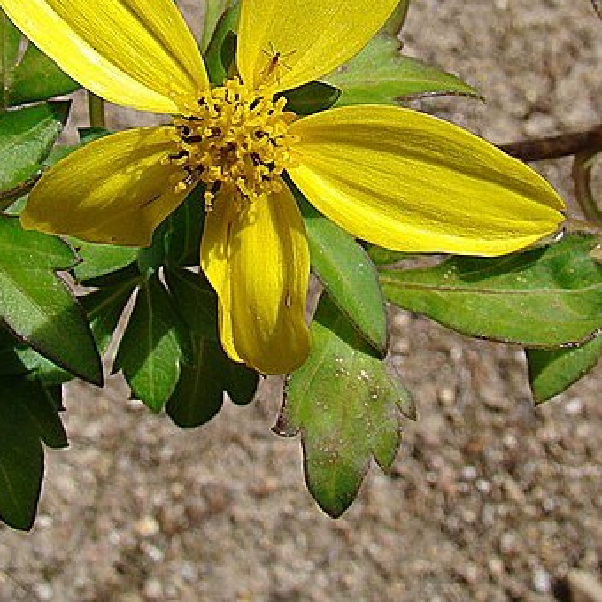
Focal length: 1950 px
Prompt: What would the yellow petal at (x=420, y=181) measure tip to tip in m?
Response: 0.019m

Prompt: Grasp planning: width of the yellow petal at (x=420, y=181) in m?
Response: 0.009m

